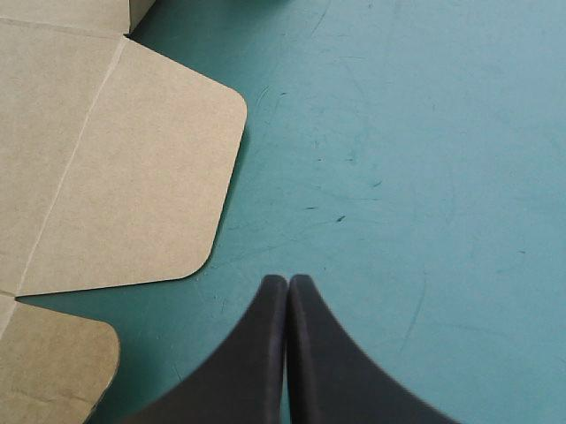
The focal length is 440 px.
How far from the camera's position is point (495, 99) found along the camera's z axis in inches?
11.59

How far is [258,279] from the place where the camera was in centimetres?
24.1

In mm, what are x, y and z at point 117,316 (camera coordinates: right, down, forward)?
(-87, 67, 234)

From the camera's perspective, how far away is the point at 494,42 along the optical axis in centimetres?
31.6

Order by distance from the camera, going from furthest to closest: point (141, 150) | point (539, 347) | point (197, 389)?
point (141, 150) → point (539, 347) → point (197, 389)

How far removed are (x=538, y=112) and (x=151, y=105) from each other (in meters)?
0.255

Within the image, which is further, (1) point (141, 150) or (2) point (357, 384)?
(1) point (141, 150)

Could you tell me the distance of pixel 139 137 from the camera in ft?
0.922

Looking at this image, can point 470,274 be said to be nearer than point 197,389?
No

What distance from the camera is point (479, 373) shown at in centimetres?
21.9

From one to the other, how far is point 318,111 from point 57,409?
22.0 centimetres

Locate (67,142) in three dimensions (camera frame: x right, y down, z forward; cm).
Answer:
(-13.6, -3.1, 27.9)

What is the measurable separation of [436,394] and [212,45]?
0.860ft

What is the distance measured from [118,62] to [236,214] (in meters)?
0.145

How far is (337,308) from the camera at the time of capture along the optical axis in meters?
0.234

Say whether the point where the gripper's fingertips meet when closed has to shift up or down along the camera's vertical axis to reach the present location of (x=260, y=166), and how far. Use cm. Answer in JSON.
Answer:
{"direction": "up", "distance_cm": 4.8}

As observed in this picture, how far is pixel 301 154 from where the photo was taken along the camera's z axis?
27.7 centimetres

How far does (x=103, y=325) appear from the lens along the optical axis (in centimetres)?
22.2

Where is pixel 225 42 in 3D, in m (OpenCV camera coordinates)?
(-0.042, -0.108, 0.320)

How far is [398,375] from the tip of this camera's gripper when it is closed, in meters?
0.126

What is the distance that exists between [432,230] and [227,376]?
20.5 centimetres

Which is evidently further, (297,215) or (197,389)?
(297,215)

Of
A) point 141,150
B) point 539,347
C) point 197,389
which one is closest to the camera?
point 197,389

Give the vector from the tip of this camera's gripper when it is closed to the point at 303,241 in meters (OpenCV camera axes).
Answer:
(0.011, -0.003, 0.128)

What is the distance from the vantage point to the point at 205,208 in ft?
0.848

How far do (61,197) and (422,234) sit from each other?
0.213 meters

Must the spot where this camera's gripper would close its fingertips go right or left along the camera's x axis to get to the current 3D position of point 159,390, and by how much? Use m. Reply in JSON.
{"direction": "left", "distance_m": 0.062}
